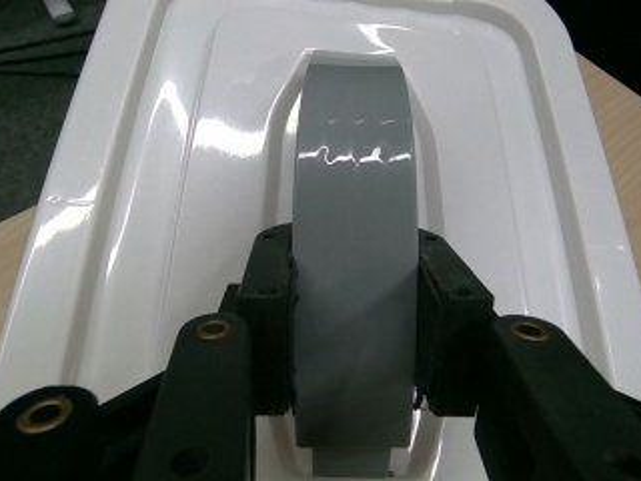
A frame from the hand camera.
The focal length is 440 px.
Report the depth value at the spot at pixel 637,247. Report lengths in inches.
It's about 15.9 inches away.
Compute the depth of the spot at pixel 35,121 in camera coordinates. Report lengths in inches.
Around 48.1 inches.
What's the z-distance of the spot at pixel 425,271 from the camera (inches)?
I'd say 3.4 inches.
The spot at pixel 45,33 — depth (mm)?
It's roughly 1384 millimetres from the lens.
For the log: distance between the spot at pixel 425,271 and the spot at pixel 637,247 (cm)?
Close to 41.8 centimetres.
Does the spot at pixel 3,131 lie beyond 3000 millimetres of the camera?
No.
